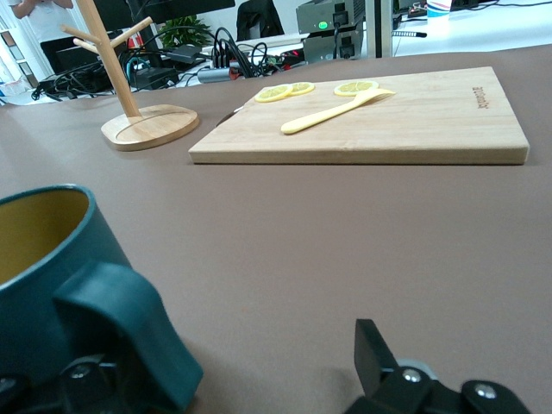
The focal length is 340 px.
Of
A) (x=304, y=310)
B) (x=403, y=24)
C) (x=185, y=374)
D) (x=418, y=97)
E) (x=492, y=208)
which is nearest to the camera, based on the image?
(x=185, y=374)

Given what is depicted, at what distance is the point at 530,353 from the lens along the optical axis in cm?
14.8

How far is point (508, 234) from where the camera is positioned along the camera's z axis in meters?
0.210

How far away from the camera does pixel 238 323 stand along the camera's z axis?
0.628ft

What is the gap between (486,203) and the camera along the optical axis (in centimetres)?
23.7

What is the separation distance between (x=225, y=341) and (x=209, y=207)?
5.83 inches

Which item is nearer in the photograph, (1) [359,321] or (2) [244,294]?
(1) [359,321]

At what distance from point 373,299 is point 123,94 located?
569 mm

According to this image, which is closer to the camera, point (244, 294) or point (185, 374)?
point (185, 374)

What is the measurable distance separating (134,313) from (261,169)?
0.834 feet

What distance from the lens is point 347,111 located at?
394mm

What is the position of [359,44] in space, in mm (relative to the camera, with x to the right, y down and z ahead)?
(170, -350, 699)

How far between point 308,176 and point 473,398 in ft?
0.799

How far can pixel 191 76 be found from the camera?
90.5 cm

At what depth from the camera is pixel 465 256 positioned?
0.201m

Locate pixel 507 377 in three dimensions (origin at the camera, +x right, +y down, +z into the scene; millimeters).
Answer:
(98, 71, 141)

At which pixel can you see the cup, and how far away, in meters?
[43,268], 0.107 meters

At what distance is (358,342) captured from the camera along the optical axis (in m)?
0.144
